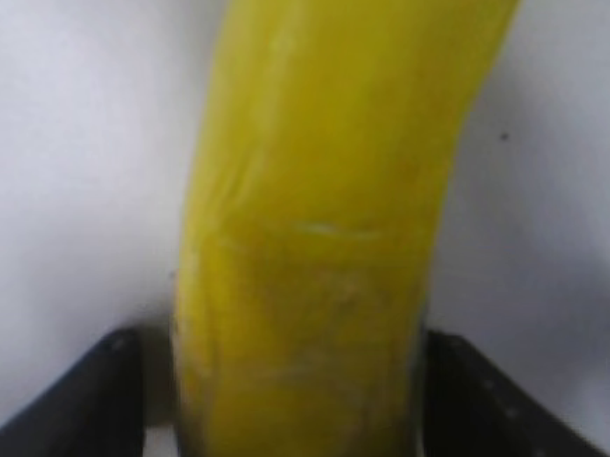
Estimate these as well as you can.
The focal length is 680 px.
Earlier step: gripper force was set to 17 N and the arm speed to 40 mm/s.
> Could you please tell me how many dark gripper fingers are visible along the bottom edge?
There are two dark gripper fingers visible.
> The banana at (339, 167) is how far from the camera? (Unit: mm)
approx. 91 millimeters
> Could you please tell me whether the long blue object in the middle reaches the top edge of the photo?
The long object in the middle does reach the top edge, but it is yellow rather than blue.
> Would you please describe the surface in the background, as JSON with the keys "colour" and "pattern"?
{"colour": "pale grey-white", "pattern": "mostly plain"}
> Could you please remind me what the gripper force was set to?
17 N
